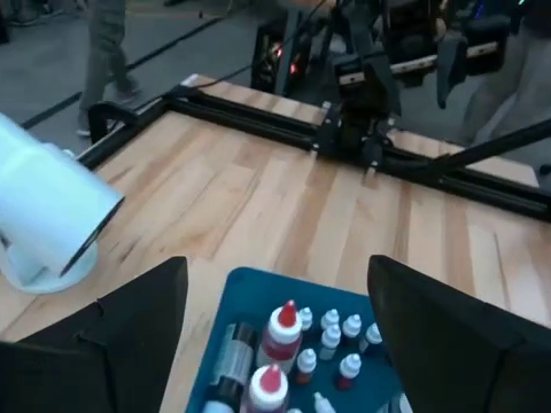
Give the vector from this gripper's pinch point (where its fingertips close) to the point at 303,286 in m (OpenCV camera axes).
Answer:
(0.027, 0.064, 0.288)

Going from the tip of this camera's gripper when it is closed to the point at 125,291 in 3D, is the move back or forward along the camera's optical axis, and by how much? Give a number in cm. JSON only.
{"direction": "back", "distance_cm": 3.2}

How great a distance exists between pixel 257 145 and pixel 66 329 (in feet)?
2.23

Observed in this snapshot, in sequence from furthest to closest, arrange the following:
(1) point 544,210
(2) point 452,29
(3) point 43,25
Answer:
(3) point 43,25 → (1) point 544,210 → (2) point 452,29

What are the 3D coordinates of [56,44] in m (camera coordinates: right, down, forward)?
(-2.119, -1.575, 3.435)

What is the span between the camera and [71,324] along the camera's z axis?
2.50 inches

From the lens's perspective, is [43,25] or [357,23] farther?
[43,25]

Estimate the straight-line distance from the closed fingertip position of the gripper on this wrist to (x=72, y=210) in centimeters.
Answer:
30.0

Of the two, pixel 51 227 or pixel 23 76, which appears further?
pixel 23 76

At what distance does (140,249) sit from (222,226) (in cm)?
12.0

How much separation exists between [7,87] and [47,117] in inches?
23.93

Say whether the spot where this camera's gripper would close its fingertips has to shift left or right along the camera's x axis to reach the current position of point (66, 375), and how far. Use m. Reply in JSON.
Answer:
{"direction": "left", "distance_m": 0.030}

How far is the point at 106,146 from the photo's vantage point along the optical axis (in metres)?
0.62

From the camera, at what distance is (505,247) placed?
2.013 ft

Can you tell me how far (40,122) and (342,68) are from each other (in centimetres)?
257.1

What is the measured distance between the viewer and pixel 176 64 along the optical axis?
3167 millimetres

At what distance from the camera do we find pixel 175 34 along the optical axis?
12.134ft

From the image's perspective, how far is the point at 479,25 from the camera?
0.42 metres

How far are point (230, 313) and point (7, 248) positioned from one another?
0.24 meters

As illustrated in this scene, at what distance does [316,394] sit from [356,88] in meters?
0.36

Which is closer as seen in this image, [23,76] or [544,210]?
[544,210]

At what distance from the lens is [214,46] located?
144.40 inches

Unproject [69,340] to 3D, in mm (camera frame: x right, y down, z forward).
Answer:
(-34, 22, 58)

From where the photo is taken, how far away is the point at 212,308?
434 millimetres

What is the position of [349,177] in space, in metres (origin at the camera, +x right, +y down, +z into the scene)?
(0.134, -0.053, 0.694)

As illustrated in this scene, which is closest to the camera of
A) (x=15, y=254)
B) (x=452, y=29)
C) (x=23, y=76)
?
(x=15, y=254)

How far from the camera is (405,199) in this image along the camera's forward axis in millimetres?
669
